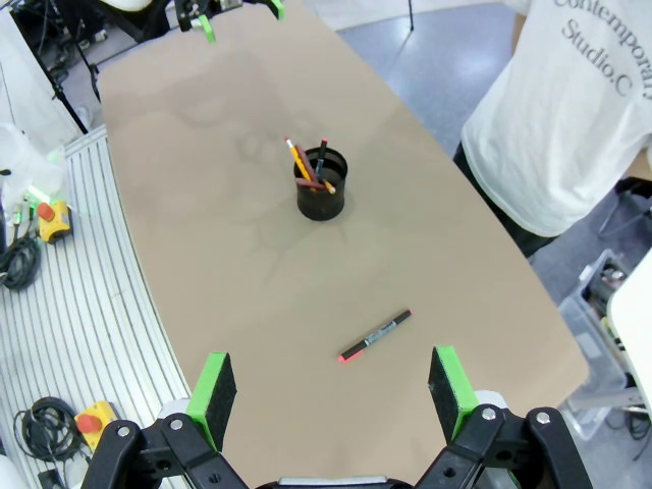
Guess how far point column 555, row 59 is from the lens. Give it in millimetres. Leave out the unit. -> 469
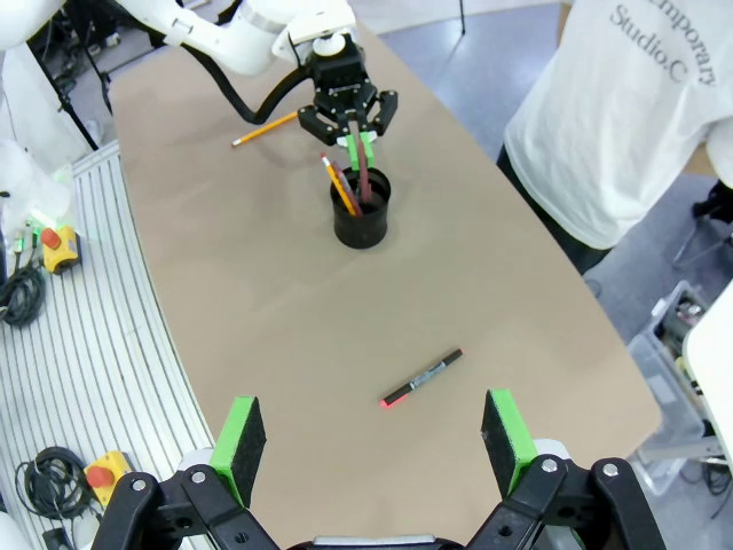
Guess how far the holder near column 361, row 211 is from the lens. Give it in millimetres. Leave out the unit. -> 581
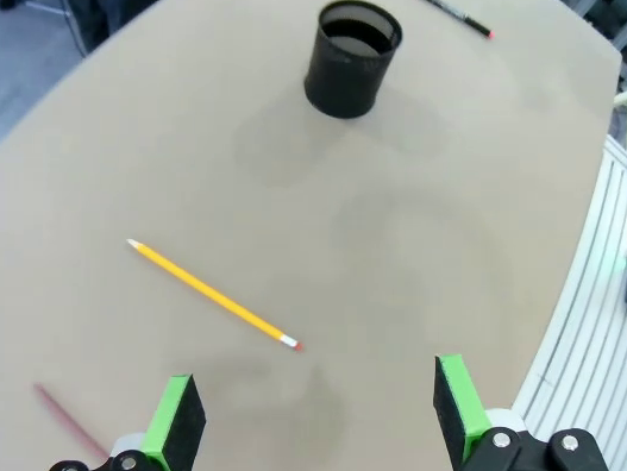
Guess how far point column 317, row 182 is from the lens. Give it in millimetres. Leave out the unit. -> 428
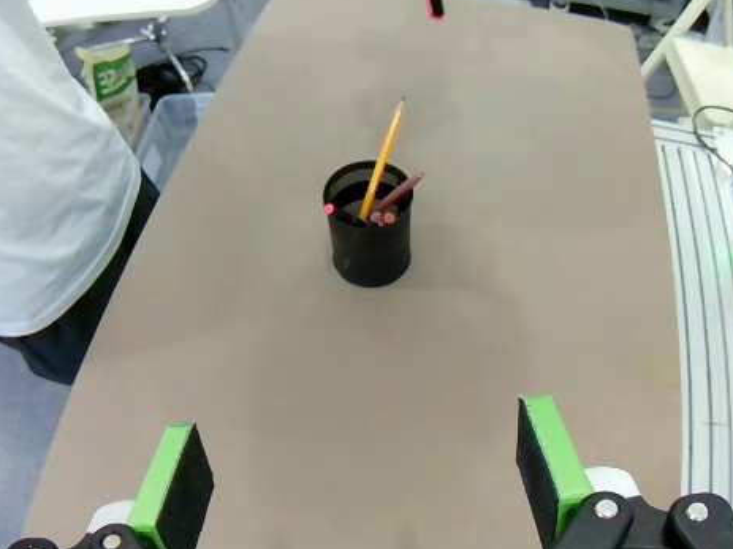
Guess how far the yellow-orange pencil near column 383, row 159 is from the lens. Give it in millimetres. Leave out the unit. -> 527
